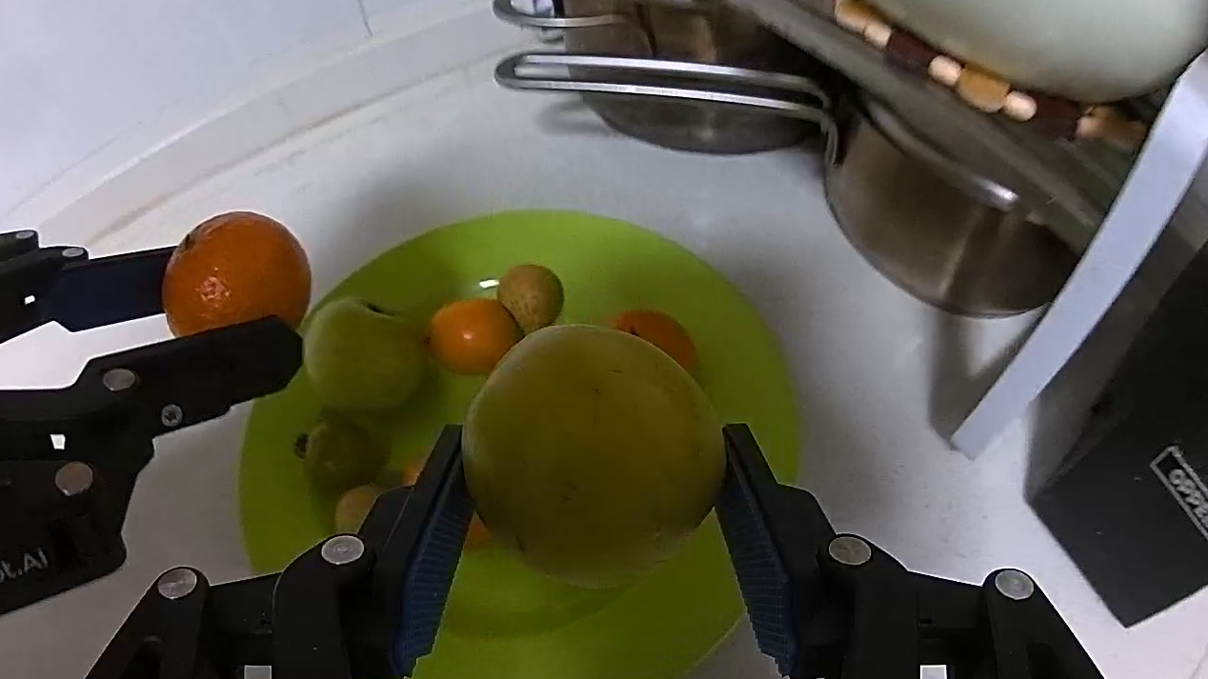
### If the yellow-green fruit @ (593, 447) is ranked as more distant from the camera than the green apple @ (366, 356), is that ranking correct or wrong?
wrong

### A vertical partition drawn in the image halfway between the green apple and the yellow-green fruit @ (593, 447) splits the picture in two. Which part holds the green apple: left or right?
left

### Suppose the yellow-green fruit @ (593, 447) is rotated so it points at the green apple. Does it then point right or left in the camera's view?
left

